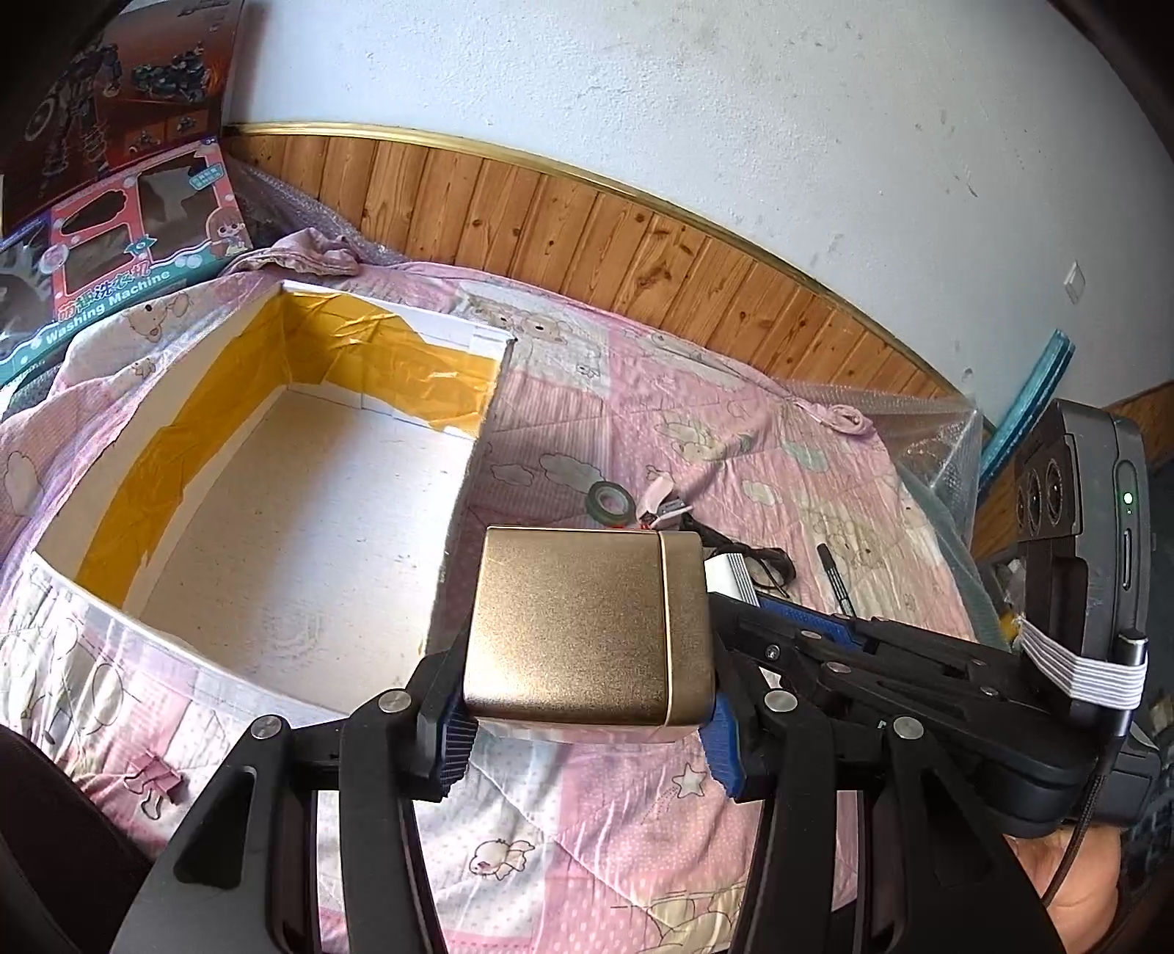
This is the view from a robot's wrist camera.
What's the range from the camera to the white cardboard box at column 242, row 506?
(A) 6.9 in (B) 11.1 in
B

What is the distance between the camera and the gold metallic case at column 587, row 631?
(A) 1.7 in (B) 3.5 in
B

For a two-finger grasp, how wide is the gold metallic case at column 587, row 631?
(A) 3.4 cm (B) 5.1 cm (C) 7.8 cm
B

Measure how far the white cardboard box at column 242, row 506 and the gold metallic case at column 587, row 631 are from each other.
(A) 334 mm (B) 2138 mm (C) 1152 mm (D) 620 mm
A

